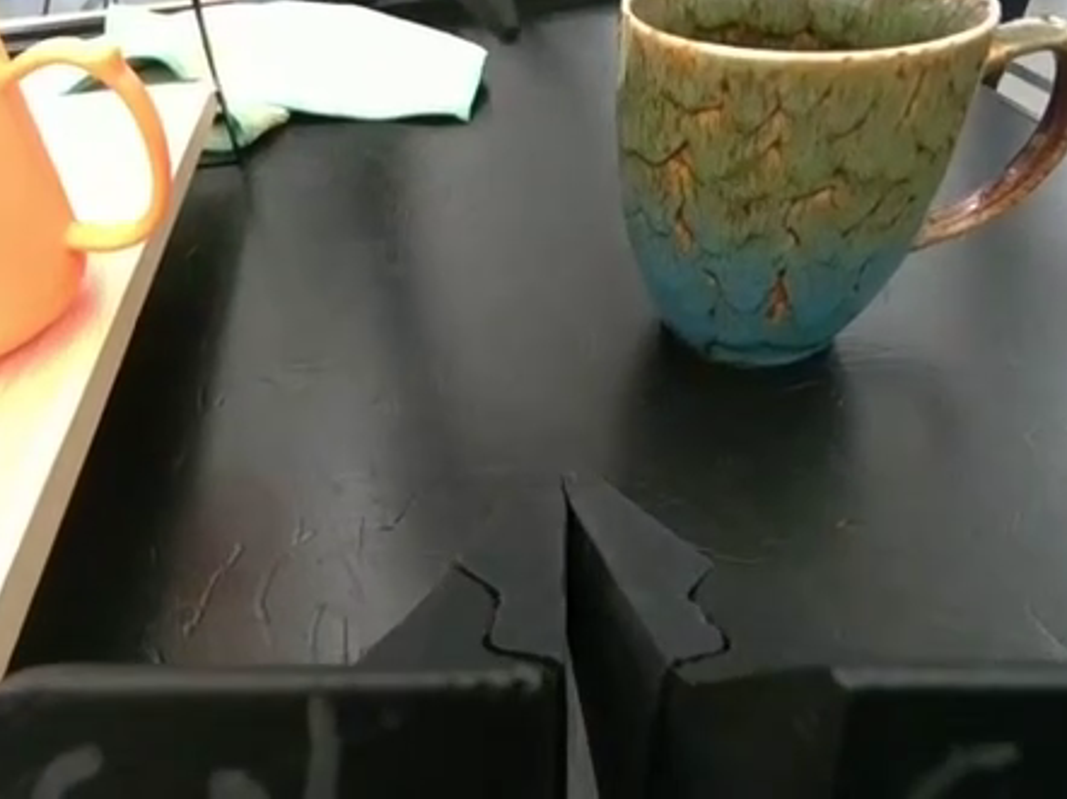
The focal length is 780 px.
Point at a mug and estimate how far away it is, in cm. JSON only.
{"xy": [800, 160], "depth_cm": 20.1}
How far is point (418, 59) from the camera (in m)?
0.49
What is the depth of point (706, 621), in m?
0.06
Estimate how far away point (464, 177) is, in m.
0.39
